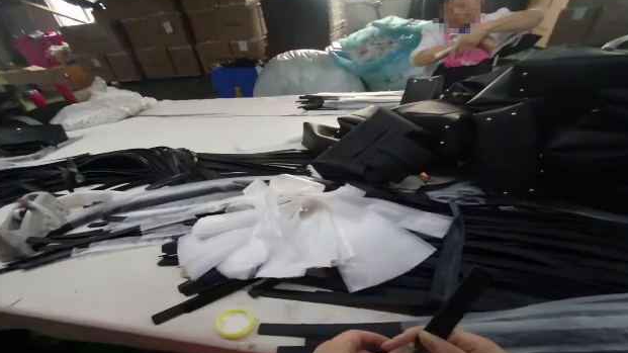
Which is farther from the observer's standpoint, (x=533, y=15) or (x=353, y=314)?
(x=533, y=15)

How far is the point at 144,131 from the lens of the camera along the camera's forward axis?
4.697ft

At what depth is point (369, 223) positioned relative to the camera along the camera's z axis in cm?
58.9

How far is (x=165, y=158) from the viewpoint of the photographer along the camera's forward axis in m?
1.000

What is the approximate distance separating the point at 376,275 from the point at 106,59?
7.074 m

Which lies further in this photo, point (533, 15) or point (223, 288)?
point (533, 15)

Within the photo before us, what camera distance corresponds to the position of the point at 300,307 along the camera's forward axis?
0.490m

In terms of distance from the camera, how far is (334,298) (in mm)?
504

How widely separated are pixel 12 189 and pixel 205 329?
3.179 ft

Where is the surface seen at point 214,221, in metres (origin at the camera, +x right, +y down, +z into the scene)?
(-0.207, 0.124, 0.633)

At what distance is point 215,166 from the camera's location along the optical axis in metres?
0.990

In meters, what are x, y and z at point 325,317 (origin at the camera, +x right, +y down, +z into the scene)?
(0.018, 0.293, 0.468)

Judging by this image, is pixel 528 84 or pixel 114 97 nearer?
pixel 528 84

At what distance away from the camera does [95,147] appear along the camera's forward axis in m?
1.286

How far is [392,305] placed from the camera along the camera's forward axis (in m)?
0.477

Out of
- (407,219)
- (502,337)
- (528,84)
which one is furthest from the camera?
(528,84)

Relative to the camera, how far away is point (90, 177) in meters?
0.955

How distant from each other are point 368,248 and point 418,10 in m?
6.835

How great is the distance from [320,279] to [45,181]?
3.188ft

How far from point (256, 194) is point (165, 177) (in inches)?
17.02

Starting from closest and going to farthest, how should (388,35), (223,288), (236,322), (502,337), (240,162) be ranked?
1. (502,337)
2. (236,322)
3. (223,288)
4. (240,162)
5. (388,35)

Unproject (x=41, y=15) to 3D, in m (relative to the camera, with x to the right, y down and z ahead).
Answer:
(-5.442, -4.226, 6.481)

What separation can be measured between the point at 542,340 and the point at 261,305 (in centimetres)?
38.6
